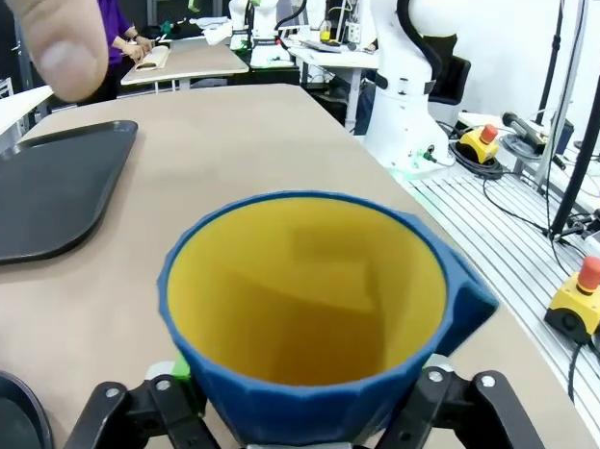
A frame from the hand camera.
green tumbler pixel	can't see any green tumbler
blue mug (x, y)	x=308, y=313
